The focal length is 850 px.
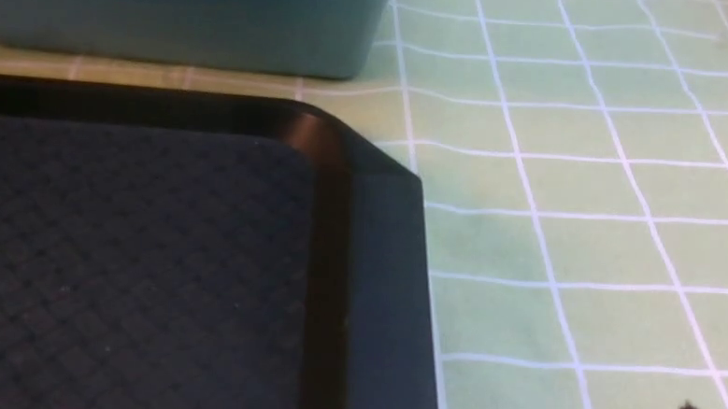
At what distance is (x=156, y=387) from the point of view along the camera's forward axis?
0.787ft

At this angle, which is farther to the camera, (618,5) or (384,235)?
(618,5)

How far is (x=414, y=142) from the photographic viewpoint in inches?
13.21

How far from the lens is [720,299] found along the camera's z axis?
272 mm

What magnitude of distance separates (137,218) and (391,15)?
178mm

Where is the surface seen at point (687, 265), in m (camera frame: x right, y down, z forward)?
(0.111, 0.021, 0.285)

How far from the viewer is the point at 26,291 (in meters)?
0.266

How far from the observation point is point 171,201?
0.975ft

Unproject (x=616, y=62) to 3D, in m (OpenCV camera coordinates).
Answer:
(0.115, -0.065, 0.385)

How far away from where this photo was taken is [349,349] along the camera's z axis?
23.0 cm

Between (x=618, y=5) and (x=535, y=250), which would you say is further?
(x=618, y=5)

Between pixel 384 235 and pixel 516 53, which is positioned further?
pixel 516 53

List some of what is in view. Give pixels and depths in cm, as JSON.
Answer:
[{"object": "tray", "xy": [94, 326], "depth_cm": 25.6}]

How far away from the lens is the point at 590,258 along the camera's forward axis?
288 mm

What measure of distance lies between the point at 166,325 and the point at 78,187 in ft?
0.245

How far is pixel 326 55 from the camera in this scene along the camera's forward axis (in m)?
0.355

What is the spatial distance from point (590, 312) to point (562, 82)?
136 millimetres

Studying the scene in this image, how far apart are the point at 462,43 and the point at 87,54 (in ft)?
0.534
